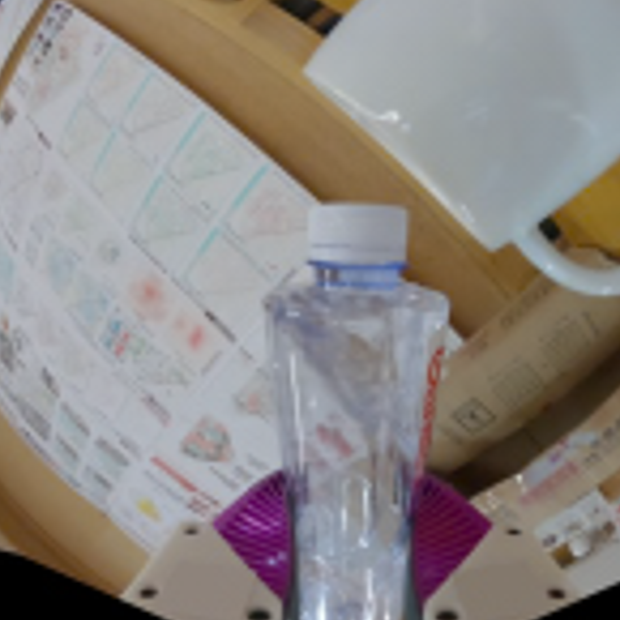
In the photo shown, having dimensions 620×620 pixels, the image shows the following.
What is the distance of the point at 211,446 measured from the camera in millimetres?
664

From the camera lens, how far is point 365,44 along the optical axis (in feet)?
0.232

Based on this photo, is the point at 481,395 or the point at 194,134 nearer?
the point at 481,395

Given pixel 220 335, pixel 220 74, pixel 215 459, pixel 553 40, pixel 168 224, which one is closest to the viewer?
pixel 553 40

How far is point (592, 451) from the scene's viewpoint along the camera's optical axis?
27.7 cm

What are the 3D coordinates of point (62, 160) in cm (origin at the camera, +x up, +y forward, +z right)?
(26.5, 50.8, -44.8)

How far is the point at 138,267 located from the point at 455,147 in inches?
22.38

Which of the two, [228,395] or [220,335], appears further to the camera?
[228,395]

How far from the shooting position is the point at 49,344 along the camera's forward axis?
68.3 cm

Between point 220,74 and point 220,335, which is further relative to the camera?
point 220,335

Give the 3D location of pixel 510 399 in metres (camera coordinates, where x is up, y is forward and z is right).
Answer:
(-0.091, 0.335, 0.203)

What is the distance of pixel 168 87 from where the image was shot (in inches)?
16.98

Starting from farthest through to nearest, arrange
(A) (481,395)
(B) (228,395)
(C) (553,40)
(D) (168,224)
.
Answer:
(B) (228,395)
(D) (168,224)
(A) (481,395)
(C) (553,40)

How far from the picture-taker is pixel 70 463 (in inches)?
34.67

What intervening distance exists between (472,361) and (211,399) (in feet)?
1.440

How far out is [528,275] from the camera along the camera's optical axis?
0.449 meters

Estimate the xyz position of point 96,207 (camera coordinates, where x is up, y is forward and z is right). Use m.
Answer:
(0.170, 0.526, -0.357)

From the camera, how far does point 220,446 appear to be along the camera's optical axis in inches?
25.95

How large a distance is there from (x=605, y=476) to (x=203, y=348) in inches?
23.11

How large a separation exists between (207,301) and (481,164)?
509 mm

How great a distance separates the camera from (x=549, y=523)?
58.3 centimetres

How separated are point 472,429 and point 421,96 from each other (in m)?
0.369

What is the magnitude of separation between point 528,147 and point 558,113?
0.012m
